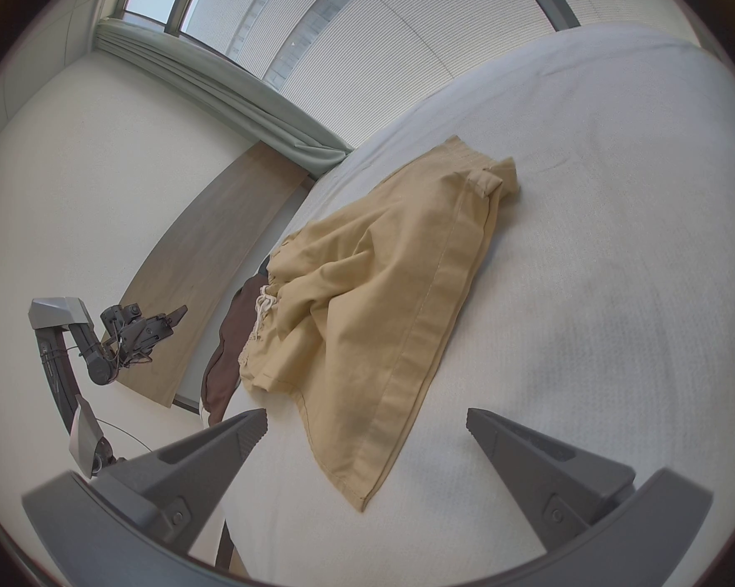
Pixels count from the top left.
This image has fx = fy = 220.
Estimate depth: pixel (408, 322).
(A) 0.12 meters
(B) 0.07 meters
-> (A) 0.12 meters
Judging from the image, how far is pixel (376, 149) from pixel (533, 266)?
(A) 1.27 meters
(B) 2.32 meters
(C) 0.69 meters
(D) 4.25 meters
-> (C) 0.69 meters
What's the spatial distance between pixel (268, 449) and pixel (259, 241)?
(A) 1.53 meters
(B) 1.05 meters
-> (B) 1.05 meters
